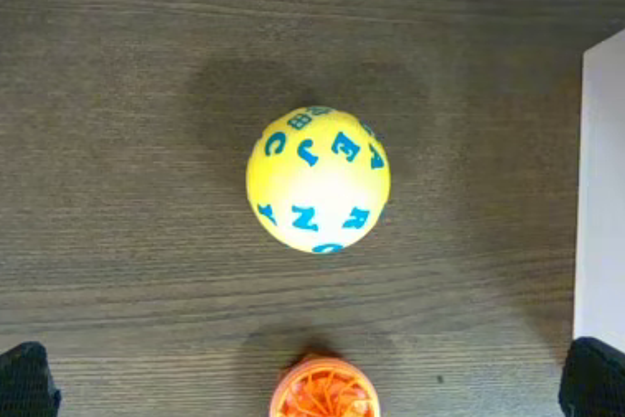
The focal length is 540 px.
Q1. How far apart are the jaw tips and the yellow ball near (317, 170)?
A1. approximately 13.0 centimetres

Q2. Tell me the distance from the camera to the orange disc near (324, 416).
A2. approximately 24.4 centimetres

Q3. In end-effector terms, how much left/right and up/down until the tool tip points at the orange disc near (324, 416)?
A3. 0.5 centimetres to the right, 13.2 centimetres down

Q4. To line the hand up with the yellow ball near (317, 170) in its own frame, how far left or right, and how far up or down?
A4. 0.2 centimetres to the right, 2.1 centimetres down

